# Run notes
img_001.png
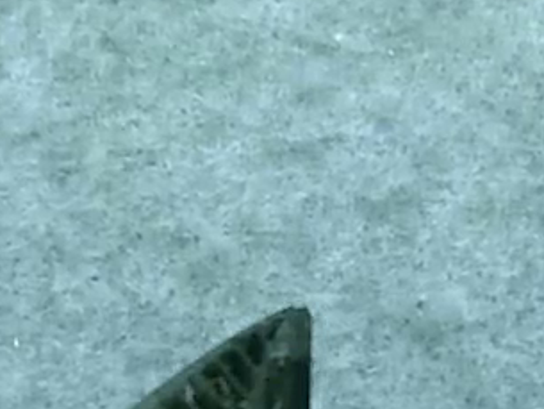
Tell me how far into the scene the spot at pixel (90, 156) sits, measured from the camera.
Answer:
0.167 m
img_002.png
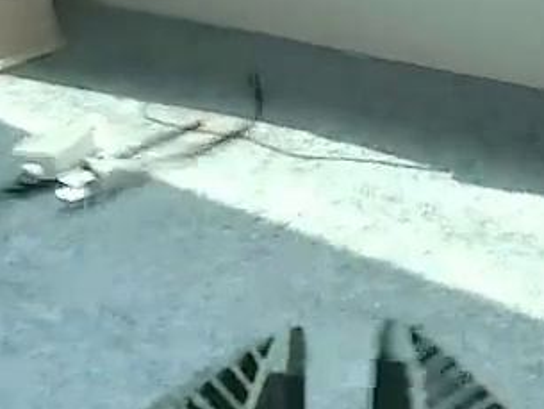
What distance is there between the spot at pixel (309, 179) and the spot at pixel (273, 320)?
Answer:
0.074 m
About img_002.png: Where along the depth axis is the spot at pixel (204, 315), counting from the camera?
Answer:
0.281 m
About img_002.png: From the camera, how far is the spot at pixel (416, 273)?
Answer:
0.285 m
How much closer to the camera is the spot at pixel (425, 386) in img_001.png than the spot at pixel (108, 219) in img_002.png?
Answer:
0.172 m
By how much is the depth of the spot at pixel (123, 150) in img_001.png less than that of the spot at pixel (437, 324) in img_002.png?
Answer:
0.101 m
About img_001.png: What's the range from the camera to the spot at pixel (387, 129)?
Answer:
0.163 m
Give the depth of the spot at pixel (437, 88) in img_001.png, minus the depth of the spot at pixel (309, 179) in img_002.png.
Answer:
-0.165 m
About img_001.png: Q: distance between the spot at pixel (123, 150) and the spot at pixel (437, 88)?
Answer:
0.066 m
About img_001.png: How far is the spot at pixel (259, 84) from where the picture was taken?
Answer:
0.168 m
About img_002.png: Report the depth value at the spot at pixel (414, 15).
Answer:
0.504 m
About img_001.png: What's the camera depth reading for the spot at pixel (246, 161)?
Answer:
0.164 m
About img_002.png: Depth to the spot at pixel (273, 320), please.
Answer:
0.276 m
